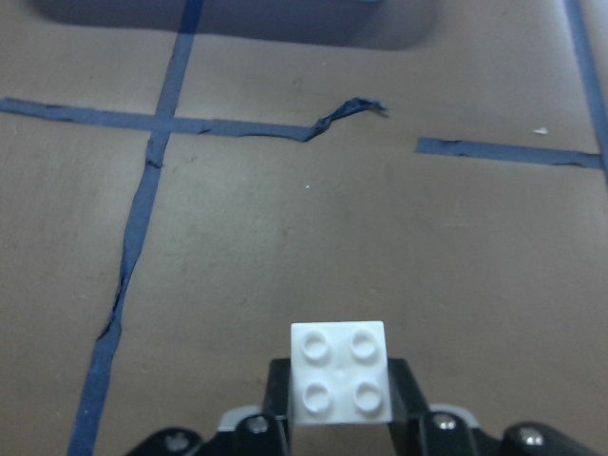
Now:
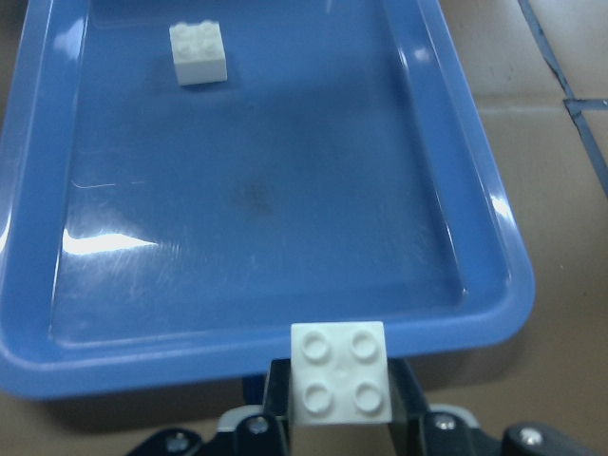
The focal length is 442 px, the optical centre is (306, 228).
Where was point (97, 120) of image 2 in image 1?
out of view
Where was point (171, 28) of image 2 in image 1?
out of view
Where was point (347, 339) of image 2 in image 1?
moved
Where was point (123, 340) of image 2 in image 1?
out of view
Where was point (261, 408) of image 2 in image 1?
on the gripper
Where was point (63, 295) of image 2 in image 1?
out of view
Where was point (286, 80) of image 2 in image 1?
out of view
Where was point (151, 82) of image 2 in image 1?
out of view
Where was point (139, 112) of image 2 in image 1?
out of view
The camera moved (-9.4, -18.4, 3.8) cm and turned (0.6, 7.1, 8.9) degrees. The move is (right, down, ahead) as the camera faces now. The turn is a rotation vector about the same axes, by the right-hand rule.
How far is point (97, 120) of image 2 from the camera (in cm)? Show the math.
Same point in image 1: out of view, so can't triangulate
Depth by eye ~ 27.5 cm
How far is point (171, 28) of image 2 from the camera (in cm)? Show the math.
Same point in image 1: out of view, so can't triangulate
Depth by eye ~ 28.8 cm
